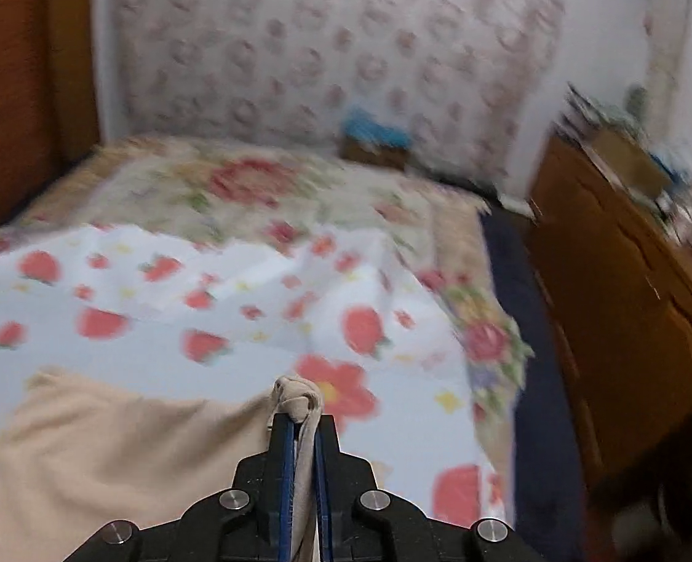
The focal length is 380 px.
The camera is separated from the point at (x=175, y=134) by 73.7 in.
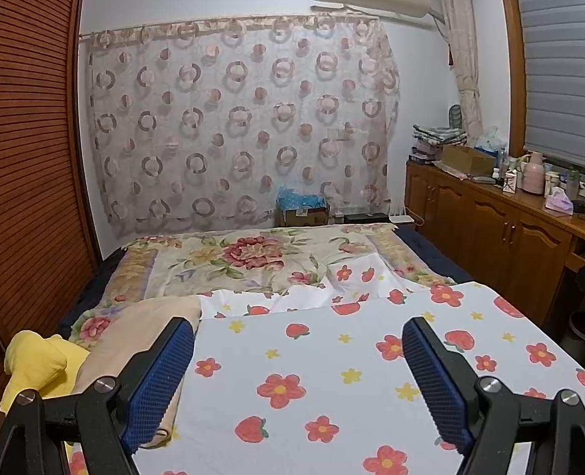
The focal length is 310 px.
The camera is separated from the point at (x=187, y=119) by 73.8 in.
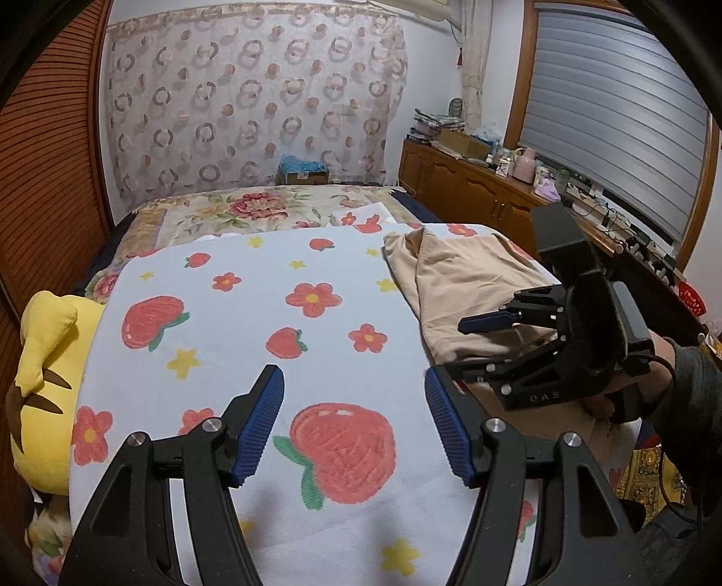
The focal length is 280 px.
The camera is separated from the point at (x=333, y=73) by 58.3 in.
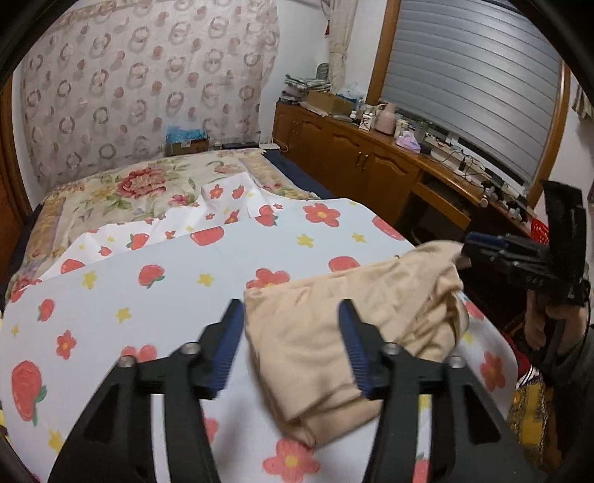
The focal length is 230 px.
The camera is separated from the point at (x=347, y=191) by 60.8 in.
